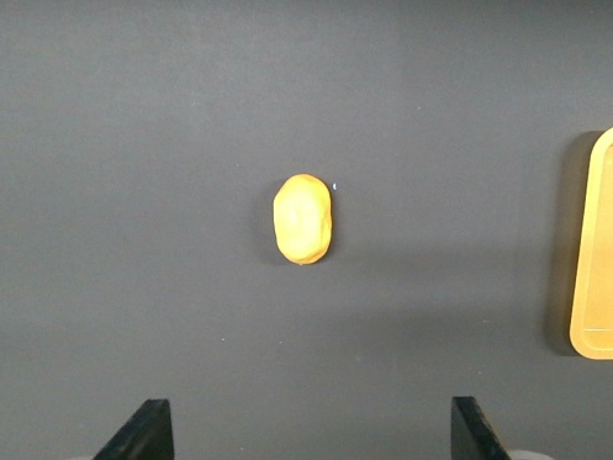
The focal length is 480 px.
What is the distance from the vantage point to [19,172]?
0.542 meters

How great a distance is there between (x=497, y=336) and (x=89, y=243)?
1.587 feet

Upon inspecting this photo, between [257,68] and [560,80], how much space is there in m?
0.324

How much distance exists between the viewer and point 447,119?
0.510 meters

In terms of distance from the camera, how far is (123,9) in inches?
19.95

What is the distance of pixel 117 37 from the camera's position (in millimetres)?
512

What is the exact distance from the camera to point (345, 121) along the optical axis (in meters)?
0.516

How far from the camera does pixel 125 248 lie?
1.812ft

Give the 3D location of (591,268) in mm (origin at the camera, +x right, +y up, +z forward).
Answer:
(328, -44, 523)

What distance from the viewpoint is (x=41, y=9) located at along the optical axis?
511 mm

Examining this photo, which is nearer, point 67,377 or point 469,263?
point 469,263

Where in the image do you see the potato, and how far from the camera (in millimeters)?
(304, 218), 481 millimeters

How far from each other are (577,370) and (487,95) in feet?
1.145

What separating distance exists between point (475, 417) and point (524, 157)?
45.0cm

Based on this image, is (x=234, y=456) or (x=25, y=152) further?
(x=234, y=456)

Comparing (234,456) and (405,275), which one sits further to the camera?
(234,456)

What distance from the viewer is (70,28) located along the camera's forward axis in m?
0.513

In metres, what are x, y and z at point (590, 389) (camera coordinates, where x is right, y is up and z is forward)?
(0.352, -0.197, 0.557)
